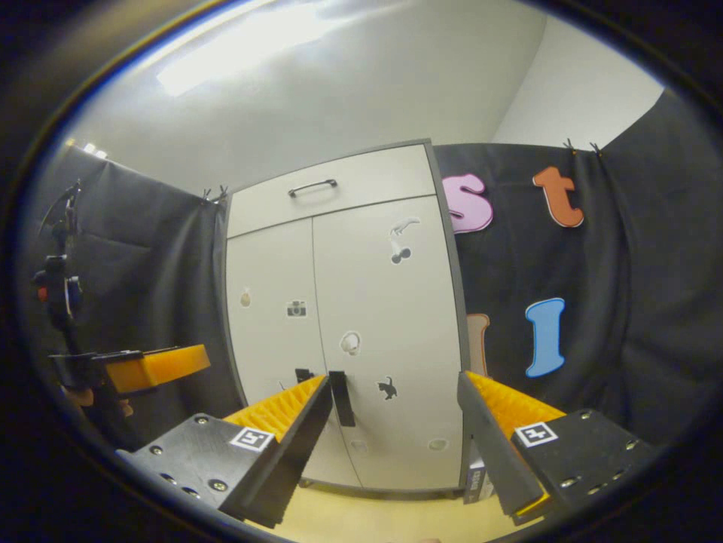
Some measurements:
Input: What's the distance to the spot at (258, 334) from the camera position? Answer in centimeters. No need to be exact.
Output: 47cm.
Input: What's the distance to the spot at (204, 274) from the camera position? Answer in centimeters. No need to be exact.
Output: 82cm.
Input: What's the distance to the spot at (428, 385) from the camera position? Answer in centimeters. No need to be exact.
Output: 37cm.
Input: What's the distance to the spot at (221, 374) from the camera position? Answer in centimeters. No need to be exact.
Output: 75cm.
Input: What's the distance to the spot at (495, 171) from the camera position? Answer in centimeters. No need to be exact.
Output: 70cm.
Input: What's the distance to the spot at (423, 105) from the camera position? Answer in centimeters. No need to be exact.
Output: 158cm.
